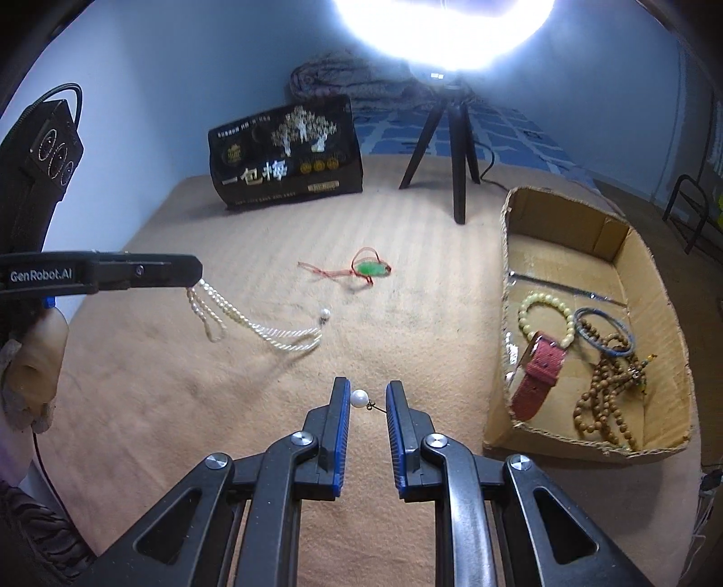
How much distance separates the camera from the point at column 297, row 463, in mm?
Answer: 71 mm or so.
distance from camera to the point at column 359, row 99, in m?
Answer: It's about 0.851 m away.
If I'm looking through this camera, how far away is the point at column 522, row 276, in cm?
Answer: Estimated at 24.3 cm.
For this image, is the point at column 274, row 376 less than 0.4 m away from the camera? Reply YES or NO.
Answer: YES
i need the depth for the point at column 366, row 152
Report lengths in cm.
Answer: Around 54.0 cm.
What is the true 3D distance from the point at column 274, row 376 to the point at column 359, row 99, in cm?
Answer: I'd say 109.5 cm.
